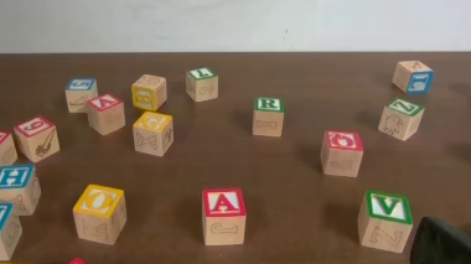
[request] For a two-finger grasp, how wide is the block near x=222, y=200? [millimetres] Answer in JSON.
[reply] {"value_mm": 32}
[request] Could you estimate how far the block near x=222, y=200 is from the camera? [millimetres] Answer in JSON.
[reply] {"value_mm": 305}
